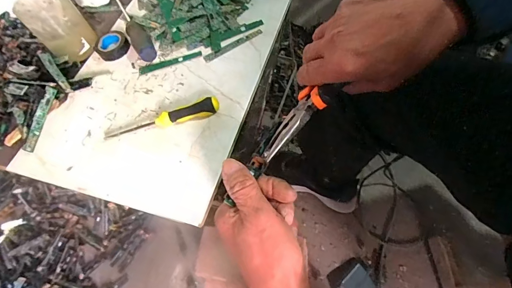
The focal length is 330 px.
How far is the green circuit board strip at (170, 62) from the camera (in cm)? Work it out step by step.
Edge pixels: (138, 72), (201, 52)
Actual size across the line of sight ≈ 10.2 cm
Size in the image = √((201 - 138)² + (72 - 52)²) = 66 px
Distance = focal length × actual size / size in the image = 330 × 10.2 / 66 = 51.0 cm
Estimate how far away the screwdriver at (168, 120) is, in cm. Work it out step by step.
Edge pixels: (105, 138), (218, 100)
Actual size across the line of sight ≈ 15.7 cm
Size in the image = √((218 - 105)² + (138 - 100)²) = 119 px
Distance = focal length × actual size / size in the image = 330 × 15.7 / 119 = 43.5 cm
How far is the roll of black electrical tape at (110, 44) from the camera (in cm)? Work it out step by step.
Edge pixels: (99, 56), (126, 36)
Actual size across the line of sight ≈ 5.4 cm
Size in the image = √((126 - 99)² + (56 - 36)²) = 34 px
Distance = focal length × actual size / size in the image = 330 × 5.4 / 34 = 52.4 cm
